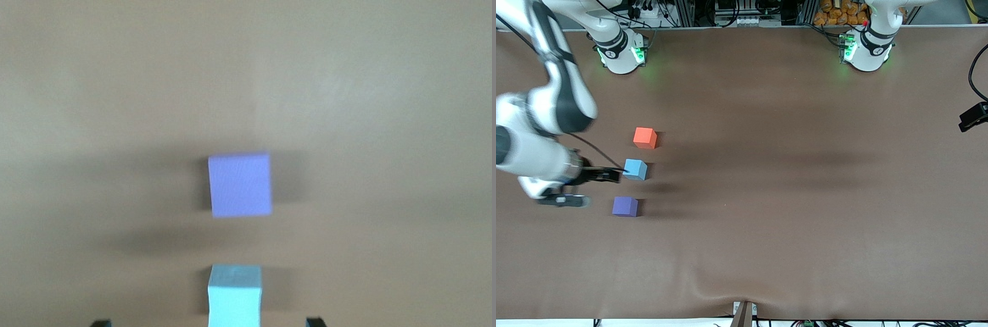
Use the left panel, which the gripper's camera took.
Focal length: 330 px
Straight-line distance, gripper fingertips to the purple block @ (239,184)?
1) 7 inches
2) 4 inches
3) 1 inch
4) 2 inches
1
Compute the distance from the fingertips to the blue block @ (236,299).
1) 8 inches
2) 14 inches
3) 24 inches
1
